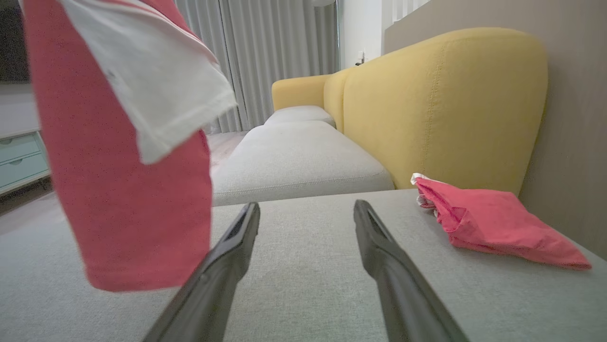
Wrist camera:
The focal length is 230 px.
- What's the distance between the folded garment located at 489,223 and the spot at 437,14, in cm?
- roughly 104.7 cm
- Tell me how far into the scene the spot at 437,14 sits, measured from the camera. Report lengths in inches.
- roughly 36.3 in
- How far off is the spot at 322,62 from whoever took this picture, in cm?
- roughly 330.6 cm
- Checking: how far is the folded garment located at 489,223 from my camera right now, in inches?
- roughly 10.8 in
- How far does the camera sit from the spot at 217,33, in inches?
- roughly 123.1 in
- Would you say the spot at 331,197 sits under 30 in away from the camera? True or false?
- true
